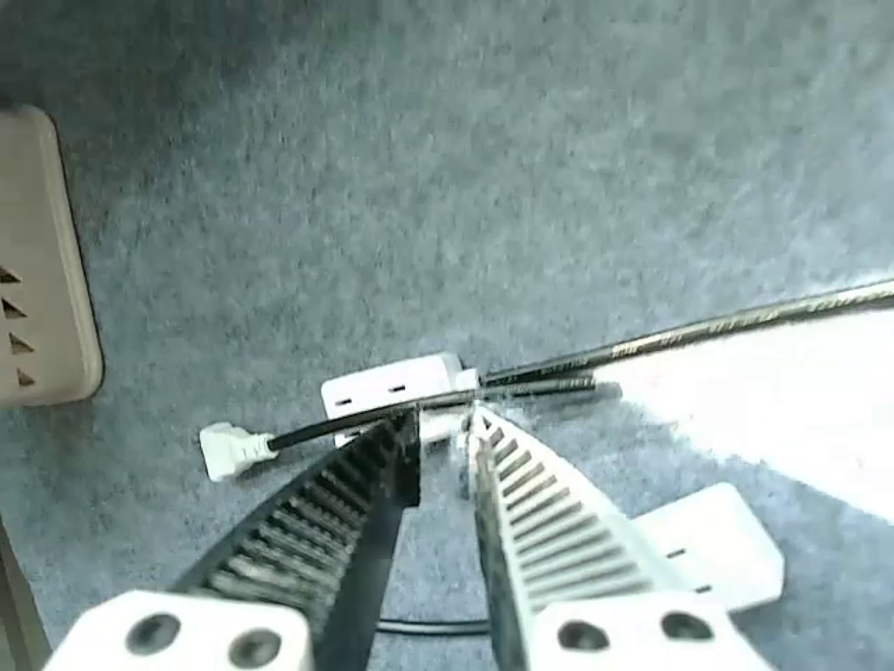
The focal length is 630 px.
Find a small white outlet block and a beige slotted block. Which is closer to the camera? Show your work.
Small white outlet block: at (394, 387), depth ≈ 21.2 cm
Beige slotted block: at (42, 267), depth ≈ 28.0 cm
Depths: 21.2 < 28.0
Answer: small white outlet block
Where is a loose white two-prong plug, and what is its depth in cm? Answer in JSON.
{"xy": [225, 450], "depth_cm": 24.9}
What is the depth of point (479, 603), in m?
0.235
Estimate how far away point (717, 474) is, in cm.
19.1
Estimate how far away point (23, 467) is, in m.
0.330
